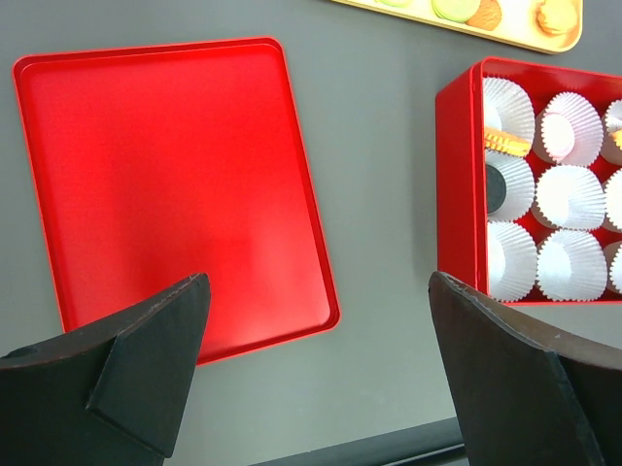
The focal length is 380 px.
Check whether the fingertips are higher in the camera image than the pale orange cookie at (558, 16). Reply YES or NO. NO
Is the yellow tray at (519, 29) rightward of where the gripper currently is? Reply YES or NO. YES
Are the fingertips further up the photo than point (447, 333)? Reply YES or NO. YES
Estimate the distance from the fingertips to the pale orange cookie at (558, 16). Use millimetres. ~408 millimetres
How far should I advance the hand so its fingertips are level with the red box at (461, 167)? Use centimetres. ~16.5 centimetres
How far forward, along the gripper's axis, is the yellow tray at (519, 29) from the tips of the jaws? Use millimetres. ~326 millimetres
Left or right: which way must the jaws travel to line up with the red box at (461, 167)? Right
